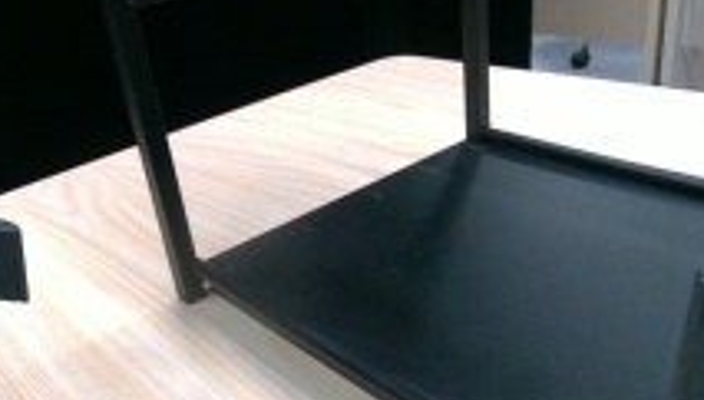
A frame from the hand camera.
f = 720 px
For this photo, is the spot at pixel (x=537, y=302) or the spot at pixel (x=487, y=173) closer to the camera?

Looks like the spot at pixel (x=537, y=302).

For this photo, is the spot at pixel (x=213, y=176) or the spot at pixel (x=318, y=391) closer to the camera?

Looks like the spot at pixel (x=318, y=391).

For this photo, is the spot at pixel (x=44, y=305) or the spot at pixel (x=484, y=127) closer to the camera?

Looks like the spot at pixel (x=44, y=305).

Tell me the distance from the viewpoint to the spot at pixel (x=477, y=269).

About 32.3 centimeters.

